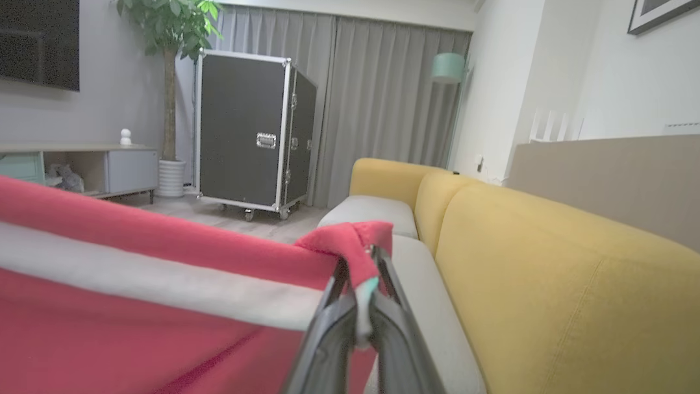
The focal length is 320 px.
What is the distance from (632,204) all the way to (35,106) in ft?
10.30

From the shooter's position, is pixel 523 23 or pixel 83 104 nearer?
pixel 523 23

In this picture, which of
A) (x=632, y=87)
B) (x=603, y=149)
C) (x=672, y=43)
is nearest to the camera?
(x=603, y=149)

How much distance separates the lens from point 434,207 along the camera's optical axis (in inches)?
68.62

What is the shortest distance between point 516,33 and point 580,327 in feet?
6.44

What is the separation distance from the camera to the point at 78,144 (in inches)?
89.78

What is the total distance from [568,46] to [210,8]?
9.338ft

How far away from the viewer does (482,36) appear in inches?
113.00

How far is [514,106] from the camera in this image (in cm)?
174.0

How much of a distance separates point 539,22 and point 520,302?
5.106 ft

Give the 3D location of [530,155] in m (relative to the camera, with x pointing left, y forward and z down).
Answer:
(-0.828, 1.471, -0.191)

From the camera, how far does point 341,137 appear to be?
3605 millimetres

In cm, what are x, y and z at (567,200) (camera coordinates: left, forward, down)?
(-75.3, 108.0, 1.2)

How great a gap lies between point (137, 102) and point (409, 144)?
2.60 meters

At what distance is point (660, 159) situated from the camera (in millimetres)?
725

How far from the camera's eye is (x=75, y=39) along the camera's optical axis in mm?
2292

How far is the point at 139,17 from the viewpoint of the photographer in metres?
2.74

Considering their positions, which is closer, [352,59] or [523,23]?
[523,23]

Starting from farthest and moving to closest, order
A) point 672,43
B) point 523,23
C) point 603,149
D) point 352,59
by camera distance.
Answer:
point 352,59, point 523,23, point 672,43, point 603,149

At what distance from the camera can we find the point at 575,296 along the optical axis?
481 millimetres

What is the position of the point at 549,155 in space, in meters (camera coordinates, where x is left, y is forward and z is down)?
(-0.808, 1.288, -0.168)

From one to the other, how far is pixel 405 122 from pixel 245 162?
1.76m

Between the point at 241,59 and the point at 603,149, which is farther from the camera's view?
the point at 241,59
